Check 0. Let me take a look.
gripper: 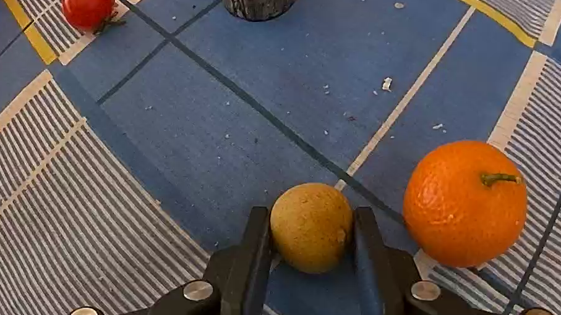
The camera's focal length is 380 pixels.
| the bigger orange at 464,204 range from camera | 9.5 cm |
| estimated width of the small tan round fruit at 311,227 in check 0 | 2.3 cm |
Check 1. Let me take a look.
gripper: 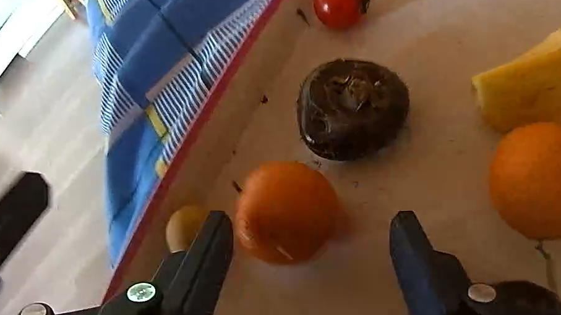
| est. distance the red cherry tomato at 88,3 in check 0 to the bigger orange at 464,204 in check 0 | 16.6 cm |
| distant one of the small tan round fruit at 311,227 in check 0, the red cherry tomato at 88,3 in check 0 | The red cherry tomato |
